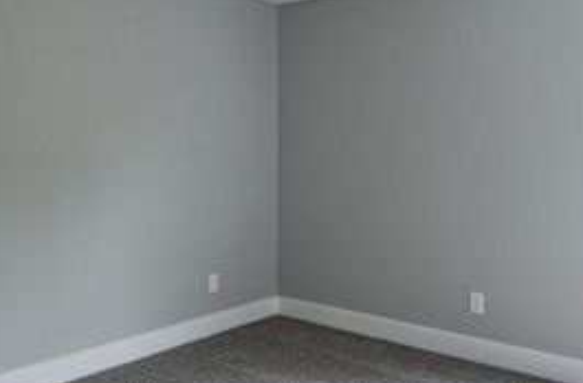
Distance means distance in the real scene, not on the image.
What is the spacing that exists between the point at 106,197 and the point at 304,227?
1.56 metres

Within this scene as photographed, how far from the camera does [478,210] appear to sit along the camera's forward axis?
12.1 ft

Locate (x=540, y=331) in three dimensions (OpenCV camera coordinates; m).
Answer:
(1.48, 0.82, 3.43)

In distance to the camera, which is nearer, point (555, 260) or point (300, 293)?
point (555, 260)

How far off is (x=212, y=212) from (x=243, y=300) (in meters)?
0.74

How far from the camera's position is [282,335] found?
4.27m

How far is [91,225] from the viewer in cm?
363

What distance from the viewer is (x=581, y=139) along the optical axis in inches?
127

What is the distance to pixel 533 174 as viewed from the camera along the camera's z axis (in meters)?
3.43

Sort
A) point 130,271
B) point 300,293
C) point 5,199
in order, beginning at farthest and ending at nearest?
point 300,293 > point 130,271 > point 5,199

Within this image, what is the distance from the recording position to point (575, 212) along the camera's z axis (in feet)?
10.7

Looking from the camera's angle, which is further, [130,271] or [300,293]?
[300,293]

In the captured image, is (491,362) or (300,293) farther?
(300,293)

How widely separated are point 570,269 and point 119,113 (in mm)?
2831

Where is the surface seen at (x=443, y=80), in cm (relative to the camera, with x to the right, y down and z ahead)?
(100, -73, 381)

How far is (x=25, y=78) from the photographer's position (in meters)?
3.30

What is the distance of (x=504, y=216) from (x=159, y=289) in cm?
226

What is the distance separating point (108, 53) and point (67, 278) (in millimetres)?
1344

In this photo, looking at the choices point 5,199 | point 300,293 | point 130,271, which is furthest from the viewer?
point 300,293

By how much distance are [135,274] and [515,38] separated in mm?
2758

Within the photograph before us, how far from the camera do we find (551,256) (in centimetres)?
338

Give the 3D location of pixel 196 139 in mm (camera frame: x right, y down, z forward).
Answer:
(-640, -365, 4196)

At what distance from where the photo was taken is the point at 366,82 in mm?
4211
